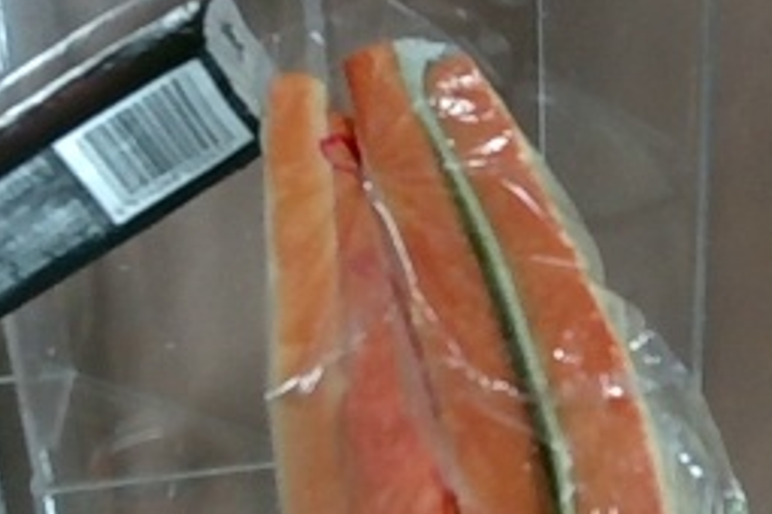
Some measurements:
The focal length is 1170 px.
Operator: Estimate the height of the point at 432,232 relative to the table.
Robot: ~7.8 inches.
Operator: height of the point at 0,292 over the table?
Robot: ~5.7 inches.
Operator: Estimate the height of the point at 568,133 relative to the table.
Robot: ~0.0 inches.
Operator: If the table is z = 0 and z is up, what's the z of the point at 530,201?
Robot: ~7.7 inches.
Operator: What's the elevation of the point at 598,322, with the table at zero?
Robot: ~8.8 inches.
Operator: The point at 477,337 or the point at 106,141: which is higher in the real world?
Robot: The point at 477,337.
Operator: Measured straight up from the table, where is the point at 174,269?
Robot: ~0.0 inches.
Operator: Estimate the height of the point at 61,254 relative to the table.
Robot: ~5.7 inches.
